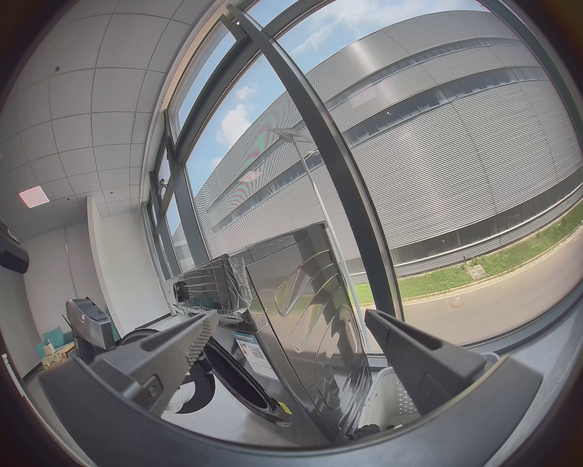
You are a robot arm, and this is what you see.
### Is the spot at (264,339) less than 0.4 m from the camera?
Yep

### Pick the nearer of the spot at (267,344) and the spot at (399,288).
The spot at (267,344)

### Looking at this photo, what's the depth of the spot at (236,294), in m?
0.21 m

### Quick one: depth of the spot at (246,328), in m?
0.21 m

